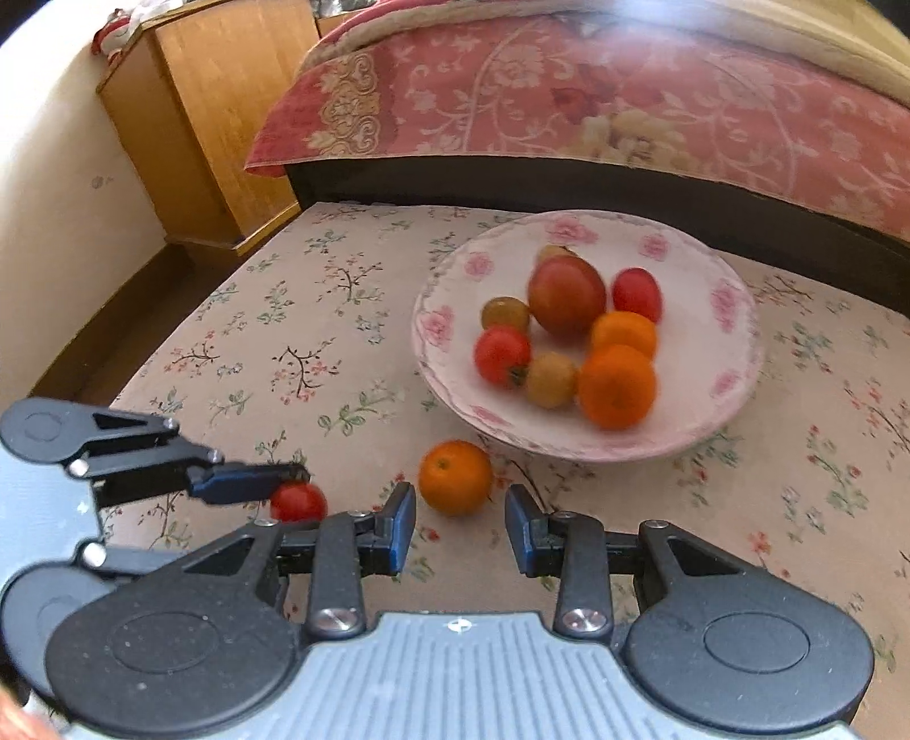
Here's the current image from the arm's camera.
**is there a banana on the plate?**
No, there's no banana on the plate.

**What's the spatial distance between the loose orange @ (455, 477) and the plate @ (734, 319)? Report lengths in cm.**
about 16.0 centimetres

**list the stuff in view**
Two grippers, a plate, several red, orange and brownish-green fruits, a floral-covered surface, a pink floral cloth and a wooden cabinet.

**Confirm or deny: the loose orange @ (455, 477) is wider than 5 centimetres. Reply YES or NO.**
NO

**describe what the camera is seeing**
Two grippers are working over a floral-patterned surface, one holding a small red fruit and the other open around an orange one, with a plate of mixed fruit behind them.

